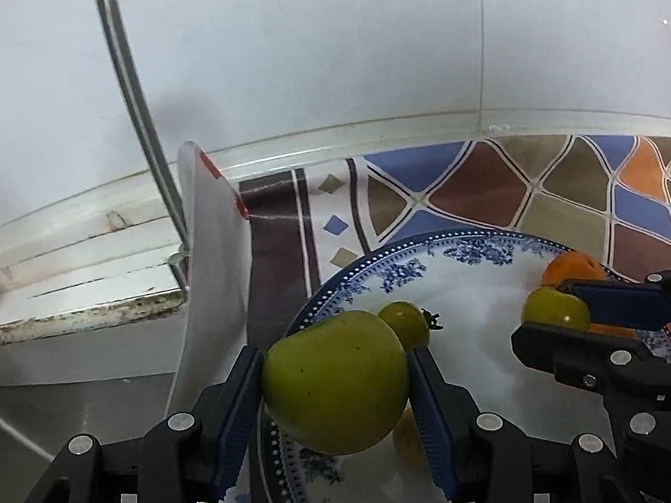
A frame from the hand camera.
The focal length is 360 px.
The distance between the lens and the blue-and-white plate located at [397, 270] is 20.1 centimeters.
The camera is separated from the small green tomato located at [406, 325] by 15.6 centimeters.
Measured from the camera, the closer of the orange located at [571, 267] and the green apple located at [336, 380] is the green apple.
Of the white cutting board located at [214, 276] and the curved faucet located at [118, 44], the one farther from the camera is the white cutting board.
